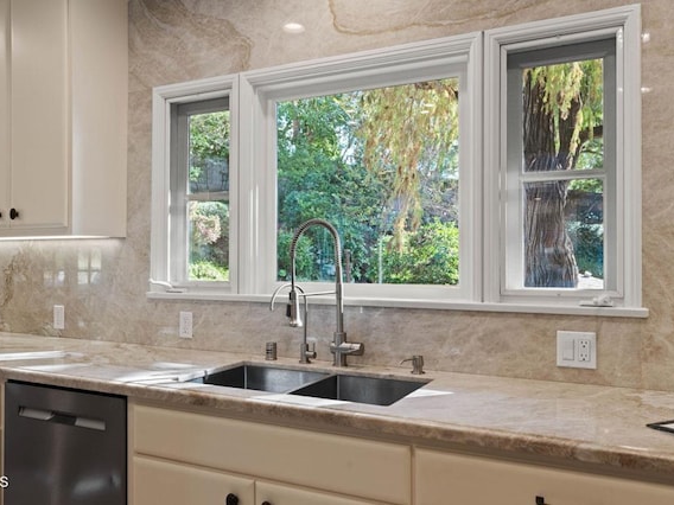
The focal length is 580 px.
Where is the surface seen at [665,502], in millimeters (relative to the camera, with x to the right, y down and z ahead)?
(658, 501, 1167)

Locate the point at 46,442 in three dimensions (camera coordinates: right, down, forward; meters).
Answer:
(-0.97, 0.64, 1.95)

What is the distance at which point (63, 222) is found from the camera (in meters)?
2.46

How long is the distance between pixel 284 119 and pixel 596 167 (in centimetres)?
122

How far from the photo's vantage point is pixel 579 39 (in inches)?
72.9

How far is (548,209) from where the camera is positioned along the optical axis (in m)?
1.92

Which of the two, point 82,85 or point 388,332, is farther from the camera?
point 82,85

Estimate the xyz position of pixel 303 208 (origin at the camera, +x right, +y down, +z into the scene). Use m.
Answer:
(-0.14, -0.18, 2.38)

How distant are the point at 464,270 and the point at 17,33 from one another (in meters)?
2.20

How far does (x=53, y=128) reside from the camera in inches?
97.9

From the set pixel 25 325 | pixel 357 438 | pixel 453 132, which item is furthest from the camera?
pixel 25 325

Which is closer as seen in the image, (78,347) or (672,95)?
(672,95)

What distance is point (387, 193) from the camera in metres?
2.23

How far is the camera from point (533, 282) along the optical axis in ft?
6.34

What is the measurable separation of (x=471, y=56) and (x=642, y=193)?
708mm

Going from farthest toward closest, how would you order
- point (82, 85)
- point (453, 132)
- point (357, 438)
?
point (82, 85), point (453, 132), point (357, 438)

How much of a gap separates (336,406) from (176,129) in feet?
5.41

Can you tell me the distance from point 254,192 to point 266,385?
0.78 metres

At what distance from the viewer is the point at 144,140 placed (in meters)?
2.64

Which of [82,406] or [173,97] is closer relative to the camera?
[82,406]

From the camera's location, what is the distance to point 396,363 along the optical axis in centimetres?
205

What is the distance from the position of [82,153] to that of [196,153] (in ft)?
1.56

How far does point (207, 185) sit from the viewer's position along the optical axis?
2.59 meters
